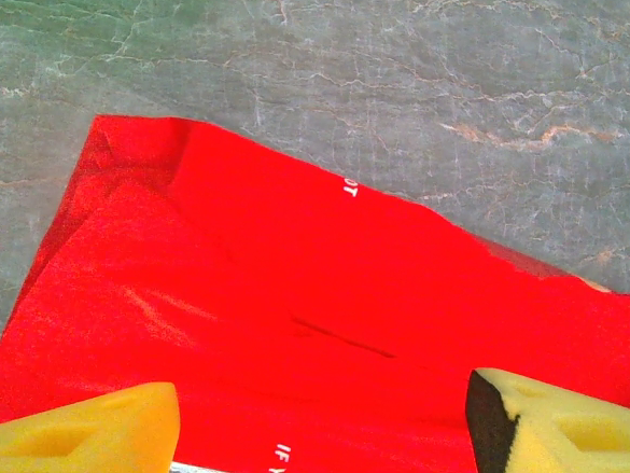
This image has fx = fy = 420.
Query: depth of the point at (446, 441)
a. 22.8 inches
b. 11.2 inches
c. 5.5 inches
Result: b. 11.2 inches
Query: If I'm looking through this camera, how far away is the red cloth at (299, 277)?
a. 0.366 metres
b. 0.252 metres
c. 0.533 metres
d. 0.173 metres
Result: b. 0.252 metres
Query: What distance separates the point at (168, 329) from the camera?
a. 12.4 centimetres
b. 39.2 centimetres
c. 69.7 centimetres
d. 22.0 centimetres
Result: d. 22.0 centimetres
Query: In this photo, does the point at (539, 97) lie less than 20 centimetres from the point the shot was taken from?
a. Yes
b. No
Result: b. No
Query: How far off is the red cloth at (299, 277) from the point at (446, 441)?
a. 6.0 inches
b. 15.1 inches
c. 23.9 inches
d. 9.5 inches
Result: a. 6.0 inches
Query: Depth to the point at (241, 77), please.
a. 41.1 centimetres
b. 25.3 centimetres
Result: b. 25.3 centimetres
